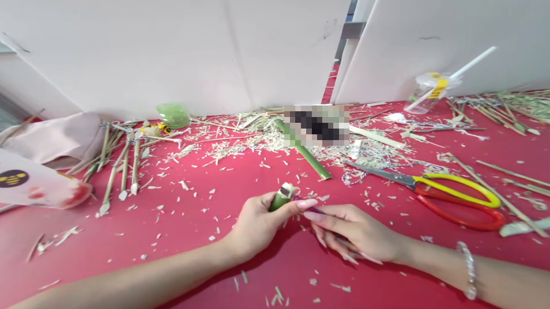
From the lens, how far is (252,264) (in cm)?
24.4

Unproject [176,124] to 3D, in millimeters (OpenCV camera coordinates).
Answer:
(-274, -109, 483)

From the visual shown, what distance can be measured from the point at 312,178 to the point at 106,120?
0.569 metres

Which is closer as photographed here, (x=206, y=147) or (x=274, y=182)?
(x=274, y=182)

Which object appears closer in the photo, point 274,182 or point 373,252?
point 373,252

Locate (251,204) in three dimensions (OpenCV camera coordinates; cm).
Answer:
(-3.0, 8.3, 24.3)

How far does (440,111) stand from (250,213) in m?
0.655

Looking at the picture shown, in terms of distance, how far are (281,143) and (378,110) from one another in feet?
1.165

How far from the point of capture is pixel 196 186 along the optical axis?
336 mm

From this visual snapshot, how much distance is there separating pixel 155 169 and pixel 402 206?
0.451m

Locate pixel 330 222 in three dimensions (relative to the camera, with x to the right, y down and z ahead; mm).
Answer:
(65, 105, 228)

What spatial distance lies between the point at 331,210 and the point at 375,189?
13.9 cm

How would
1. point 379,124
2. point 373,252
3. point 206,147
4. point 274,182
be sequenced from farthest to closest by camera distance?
point 379,124 → point 206,147 → point 274,182 → point 373,252

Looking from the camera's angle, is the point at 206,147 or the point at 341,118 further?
the point at 341,118

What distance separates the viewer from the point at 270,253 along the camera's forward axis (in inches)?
10.03

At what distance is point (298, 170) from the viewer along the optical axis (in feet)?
1.191

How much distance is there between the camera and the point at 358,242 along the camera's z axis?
0.215 m

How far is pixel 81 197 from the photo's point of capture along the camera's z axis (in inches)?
11.97

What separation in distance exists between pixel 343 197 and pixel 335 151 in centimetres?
13.4

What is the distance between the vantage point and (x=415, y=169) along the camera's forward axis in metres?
0.366

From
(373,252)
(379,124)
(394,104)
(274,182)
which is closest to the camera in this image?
(373,252)

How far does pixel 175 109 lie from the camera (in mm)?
460

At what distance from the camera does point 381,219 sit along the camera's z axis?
29.2 centimetres
